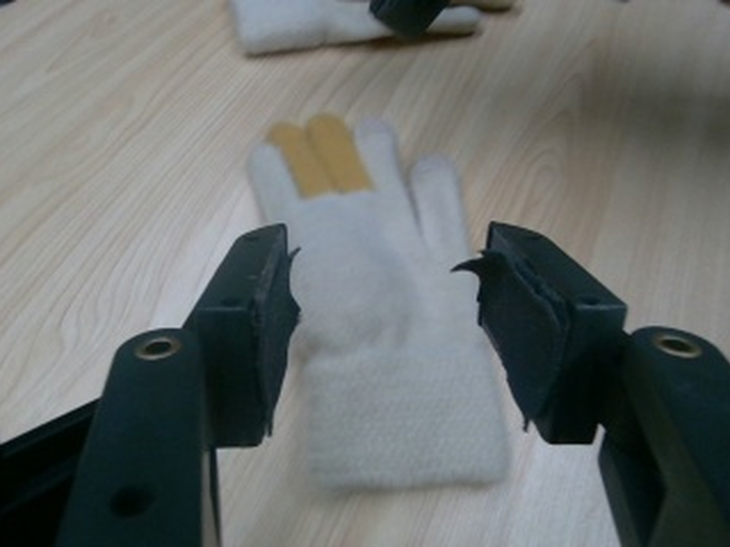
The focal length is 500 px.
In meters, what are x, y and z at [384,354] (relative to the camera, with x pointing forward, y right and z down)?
(0.211, 0.008, 0.034)

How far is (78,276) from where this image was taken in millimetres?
222

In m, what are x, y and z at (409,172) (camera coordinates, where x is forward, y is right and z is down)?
(0.267, 0.024, -0.055)

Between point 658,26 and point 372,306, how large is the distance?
316mm

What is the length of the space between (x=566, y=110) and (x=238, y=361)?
0.949 feet

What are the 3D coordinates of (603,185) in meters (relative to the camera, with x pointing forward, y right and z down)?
(0.271, 0.130, -0.048)

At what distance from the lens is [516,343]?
0.10 meters

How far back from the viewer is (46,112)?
0.910ft

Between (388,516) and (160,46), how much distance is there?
308mm

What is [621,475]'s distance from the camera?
2.87 inches

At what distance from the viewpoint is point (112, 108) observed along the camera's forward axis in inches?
11.12

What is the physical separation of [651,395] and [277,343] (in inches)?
2.38

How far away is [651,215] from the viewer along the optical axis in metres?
0.26

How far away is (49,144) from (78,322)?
118 mm

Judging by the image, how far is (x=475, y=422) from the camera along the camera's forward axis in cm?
19.7

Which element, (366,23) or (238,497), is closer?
(238,497)

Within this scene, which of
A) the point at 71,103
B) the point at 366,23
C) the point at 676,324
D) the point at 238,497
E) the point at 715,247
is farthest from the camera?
the point at 366,23

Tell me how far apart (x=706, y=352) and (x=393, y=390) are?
140mm

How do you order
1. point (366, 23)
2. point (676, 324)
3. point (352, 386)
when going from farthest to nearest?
point (366, 23) > point (676, 324) > point (352, 386)

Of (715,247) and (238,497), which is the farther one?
(715,247)

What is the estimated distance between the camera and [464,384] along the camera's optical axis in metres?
0.20

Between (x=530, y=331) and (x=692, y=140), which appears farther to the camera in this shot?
(x=692, y=140)

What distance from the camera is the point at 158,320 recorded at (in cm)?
21.3
